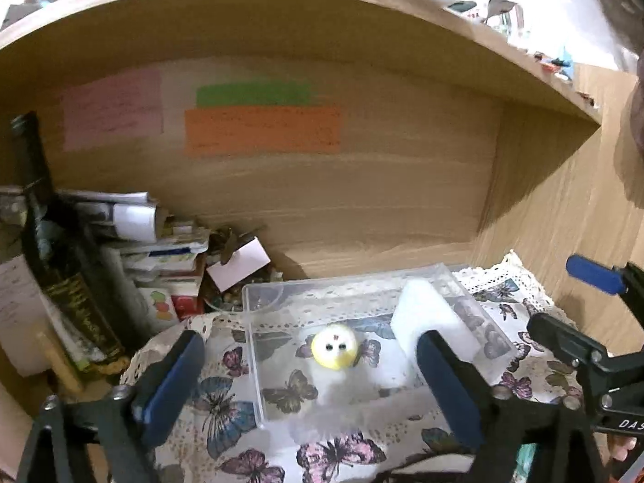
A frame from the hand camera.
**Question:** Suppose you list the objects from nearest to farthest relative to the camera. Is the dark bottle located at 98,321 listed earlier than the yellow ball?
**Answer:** yes

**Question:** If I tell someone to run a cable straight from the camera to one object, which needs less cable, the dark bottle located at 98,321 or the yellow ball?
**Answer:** the dark bottle

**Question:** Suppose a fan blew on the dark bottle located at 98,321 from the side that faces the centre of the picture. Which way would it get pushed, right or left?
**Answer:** left

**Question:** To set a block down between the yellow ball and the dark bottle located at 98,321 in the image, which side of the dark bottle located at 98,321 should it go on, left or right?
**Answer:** right

